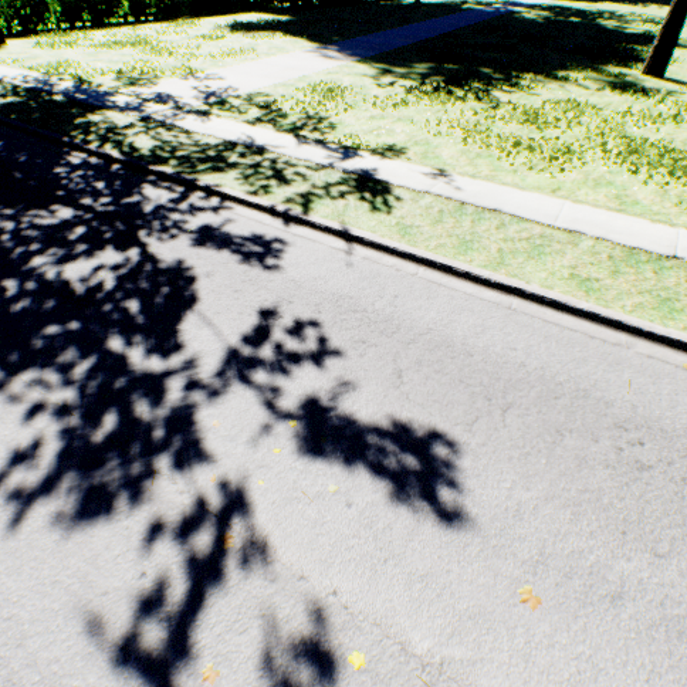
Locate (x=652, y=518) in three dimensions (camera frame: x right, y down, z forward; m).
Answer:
(2.50, 1.41, 3.79)

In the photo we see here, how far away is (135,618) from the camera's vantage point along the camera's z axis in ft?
10.4

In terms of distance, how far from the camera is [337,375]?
4852mm

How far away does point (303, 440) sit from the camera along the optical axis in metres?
4.23

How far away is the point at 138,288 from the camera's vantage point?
5877 mm

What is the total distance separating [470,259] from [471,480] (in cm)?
354

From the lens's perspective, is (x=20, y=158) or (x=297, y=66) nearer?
(x=20, y=158)

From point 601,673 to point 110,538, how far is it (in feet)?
11.4

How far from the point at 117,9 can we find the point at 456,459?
1179 inches

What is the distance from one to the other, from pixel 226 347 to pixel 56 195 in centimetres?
535

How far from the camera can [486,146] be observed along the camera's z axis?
10.4 metres

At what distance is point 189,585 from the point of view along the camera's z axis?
332cm

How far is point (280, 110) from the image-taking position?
12.1m

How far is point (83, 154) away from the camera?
30.8 ft

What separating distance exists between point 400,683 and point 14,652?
2.43 metres

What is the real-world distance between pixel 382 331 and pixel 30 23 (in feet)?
86.7

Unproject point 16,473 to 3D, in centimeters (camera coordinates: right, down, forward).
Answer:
(-275, 108, 391)

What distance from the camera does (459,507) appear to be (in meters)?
3.81

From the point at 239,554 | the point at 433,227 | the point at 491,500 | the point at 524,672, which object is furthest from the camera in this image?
the point at 433,227

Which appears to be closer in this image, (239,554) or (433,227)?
(239,554)

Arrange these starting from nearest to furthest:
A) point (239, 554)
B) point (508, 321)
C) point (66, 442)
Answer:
1. point (239, 554)
2. point (66, 442)
3. point (508, 321)

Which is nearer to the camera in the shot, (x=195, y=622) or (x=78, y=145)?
(x=195, y=622)

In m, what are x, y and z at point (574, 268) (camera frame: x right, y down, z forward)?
(3.27, -1.07, 6.37)
